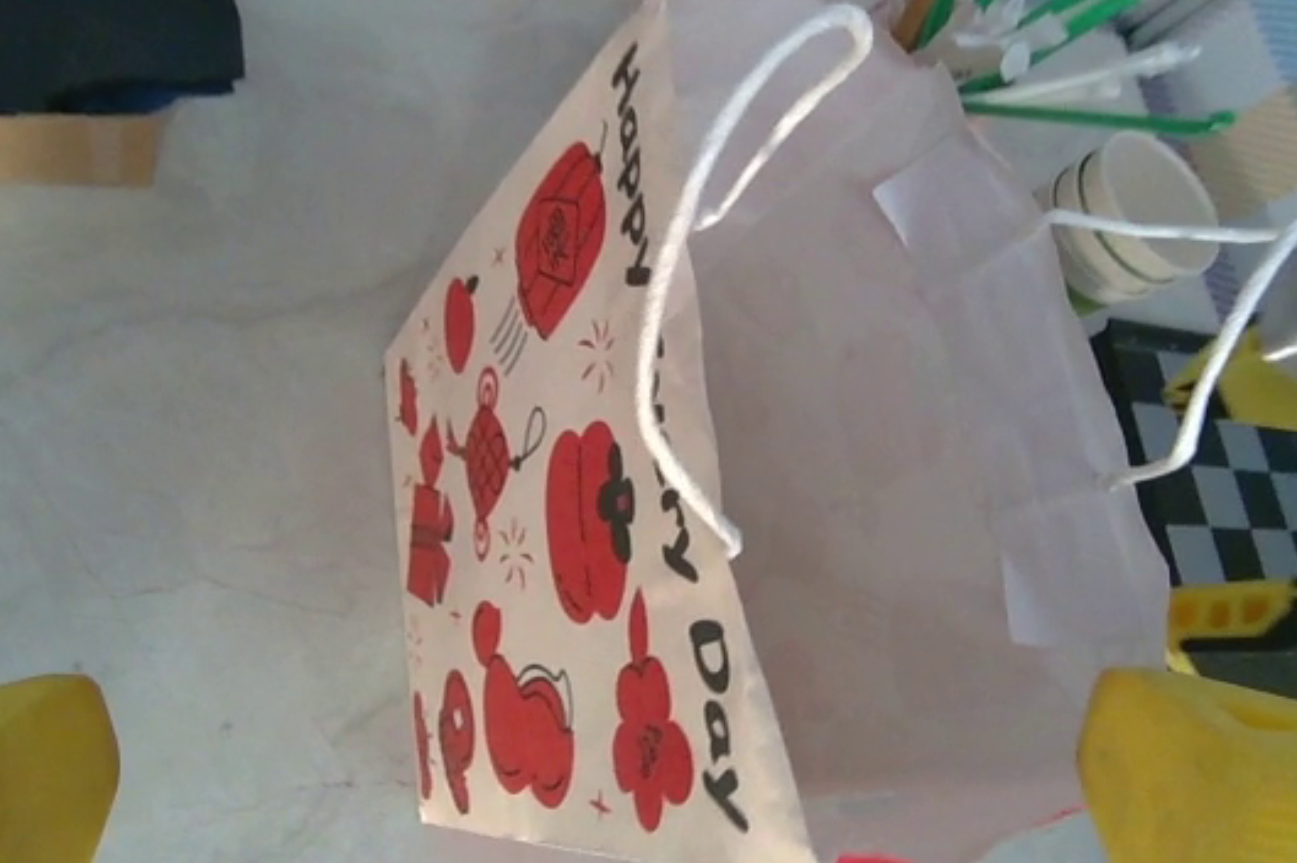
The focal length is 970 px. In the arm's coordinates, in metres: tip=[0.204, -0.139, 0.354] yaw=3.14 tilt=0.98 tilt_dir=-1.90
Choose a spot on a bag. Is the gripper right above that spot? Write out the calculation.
Bag: pixel (864, 687)
Where the gripper would land: (219, 800)
Offset right in the picture ≈ 0.188 m
Offset up in the picture ≈ 0.032 m
Picture right, in the arm's axes = (cos(yaw), sin(yaw)) = (cos(3.14), sin(3.14)) = (-1.000, 0.002)
Picture up, in the arm's axes = (-sin(yaw), cos(yaw)) = (-0.002, -1.000)
Move = offset right × picture right + offset up × picture up = 0.188 × (-1.000, 0.002) + 0.032 × (-0.002, -1.000) = (-0.188, -0.032) m
Target = tip + move = (0.204, -0.139) + (-0.188, -0.032) = (0.016, -0.171) m
Length of the move = √((-0.188)² + (-0.032)²) = 0.191 m
Lined up (within 0.02 m)? 0.191 ≥ 0.02, so no
